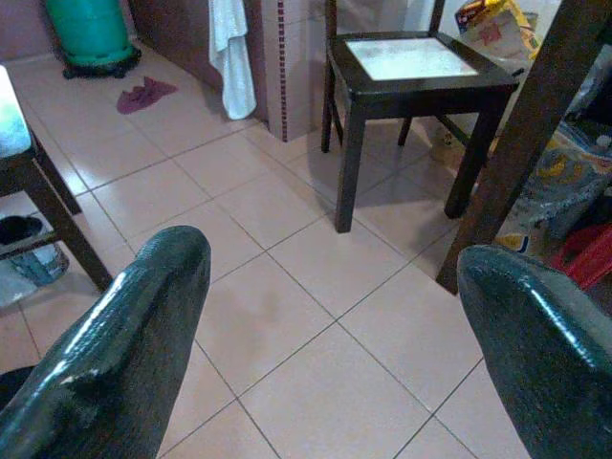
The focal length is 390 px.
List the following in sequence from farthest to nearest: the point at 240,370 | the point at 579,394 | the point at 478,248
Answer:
the point at 240,370 → the point at 478,248 → the point at 579,394

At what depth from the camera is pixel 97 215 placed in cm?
111.6

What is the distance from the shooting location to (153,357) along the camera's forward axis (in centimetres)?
6.7

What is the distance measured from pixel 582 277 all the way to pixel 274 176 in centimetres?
86.1

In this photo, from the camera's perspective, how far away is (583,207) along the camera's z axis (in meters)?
0.959

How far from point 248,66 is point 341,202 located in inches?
26.04

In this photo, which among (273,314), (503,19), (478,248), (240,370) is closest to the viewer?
(478,248)

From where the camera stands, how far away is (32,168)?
0.660 meters

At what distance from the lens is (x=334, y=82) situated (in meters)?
1.164

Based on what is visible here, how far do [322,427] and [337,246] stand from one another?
0.462 meters

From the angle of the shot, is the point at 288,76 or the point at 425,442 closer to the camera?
the point at 425,442

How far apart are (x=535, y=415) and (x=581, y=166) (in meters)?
0.987

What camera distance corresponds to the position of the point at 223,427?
2.468 feet

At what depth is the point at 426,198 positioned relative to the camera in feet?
3.968

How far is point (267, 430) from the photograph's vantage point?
29.51 inches

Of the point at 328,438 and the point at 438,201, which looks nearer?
the point at 328,438

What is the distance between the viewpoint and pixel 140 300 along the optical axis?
0.218ft

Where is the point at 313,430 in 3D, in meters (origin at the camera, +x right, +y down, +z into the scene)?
(0.009, 0.393, 0.750)

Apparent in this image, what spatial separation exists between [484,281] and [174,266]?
0.068 metres

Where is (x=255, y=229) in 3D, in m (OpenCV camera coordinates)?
(-0.149, 0.001, 1.095)

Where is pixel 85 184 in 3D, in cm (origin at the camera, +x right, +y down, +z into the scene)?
(-69.9, -14.0, 121.0)

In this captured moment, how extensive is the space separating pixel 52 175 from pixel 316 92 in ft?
2.778

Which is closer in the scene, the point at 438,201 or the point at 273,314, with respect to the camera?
the point at 273,314
